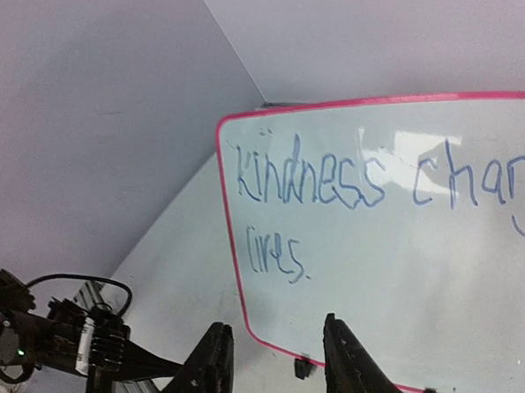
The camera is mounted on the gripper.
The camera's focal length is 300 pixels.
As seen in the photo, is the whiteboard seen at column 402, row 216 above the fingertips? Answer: yes
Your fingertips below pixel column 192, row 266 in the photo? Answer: yes
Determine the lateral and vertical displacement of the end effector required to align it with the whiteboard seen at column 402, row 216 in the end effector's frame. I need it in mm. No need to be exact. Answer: 102 mm to the right, then 41 mm down
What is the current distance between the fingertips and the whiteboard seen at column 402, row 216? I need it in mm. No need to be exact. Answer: 174 mm
